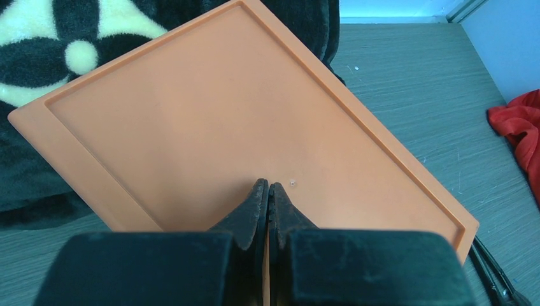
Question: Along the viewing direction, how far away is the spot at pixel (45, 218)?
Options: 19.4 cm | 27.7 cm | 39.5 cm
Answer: 27.7 cm

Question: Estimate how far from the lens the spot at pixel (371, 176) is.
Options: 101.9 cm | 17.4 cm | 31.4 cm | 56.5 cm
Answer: 17.4 cm

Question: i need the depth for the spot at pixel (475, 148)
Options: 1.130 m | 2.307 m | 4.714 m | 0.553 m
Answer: 0.553 m

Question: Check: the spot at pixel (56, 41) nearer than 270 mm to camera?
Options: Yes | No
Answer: Yes

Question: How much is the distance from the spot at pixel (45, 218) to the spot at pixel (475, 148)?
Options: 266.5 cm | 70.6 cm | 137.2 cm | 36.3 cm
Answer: 70.6 cm

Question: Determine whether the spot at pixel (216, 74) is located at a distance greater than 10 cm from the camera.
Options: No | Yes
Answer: Yes

